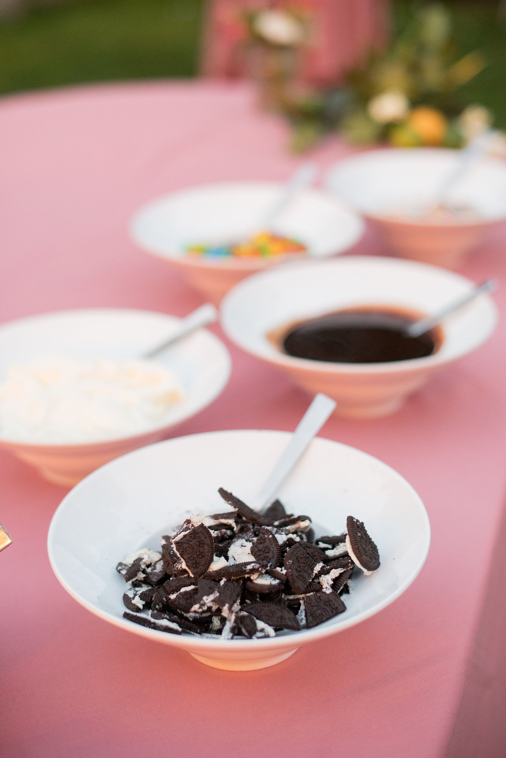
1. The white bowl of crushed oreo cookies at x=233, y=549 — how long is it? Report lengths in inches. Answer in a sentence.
It's 9.1 inches long.
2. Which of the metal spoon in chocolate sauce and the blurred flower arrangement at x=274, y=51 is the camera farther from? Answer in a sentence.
The blurred flower arrangement is deeper.
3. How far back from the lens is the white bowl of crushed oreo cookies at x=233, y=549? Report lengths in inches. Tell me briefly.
About 27.8 inches.
